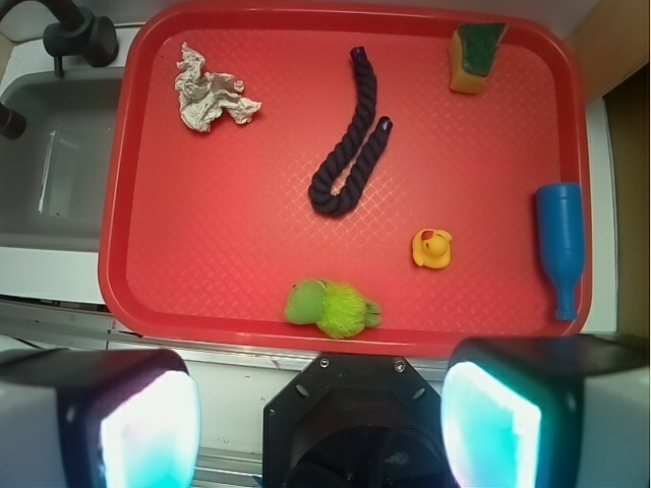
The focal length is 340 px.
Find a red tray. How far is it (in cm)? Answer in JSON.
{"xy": [153, 316], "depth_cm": 28.1}
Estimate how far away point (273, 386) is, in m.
0.283
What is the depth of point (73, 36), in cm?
27.9
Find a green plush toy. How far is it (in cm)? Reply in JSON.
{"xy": [332, 306], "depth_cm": 25.4}
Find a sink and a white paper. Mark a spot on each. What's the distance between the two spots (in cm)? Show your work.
Sink: at (51, 184), depth ~ 31.0 cm
White paper: at (210, 92), depth ~ 28.6 cm
Difference across the image ~ 18.1 cm
Depth difference = 31.0 - 28.6 = 2.4 cm
Total distance = sqrt(difference across the image**2 + depth difference**2) = sqrt(18.1**2 + 2.4**2) = 18.3 cm
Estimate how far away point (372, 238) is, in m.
0.287
